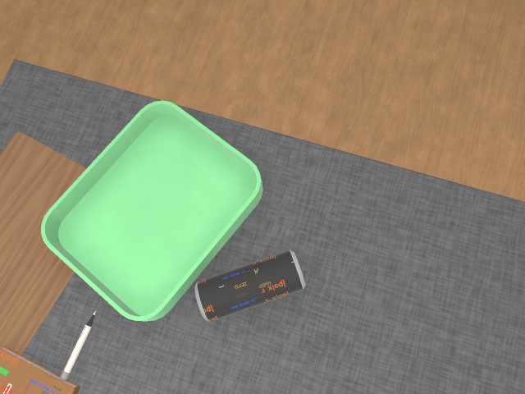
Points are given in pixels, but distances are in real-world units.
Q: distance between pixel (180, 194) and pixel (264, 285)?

19 cm

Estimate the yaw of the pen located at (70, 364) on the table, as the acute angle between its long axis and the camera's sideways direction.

68 degrees

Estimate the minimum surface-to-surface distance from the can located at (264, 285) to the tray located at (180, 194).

1 cm

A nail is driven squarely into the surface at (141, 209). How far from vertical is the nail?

0 degrees

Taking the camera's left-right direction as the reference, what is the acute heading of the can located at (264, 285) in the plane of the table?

18 degrees

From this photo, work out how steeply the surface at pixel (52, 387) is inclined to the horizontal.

0 degrees

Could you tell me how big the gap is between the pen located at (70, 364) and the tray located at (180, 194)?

3 cm

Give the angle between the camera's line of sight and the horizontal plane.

74 degrees

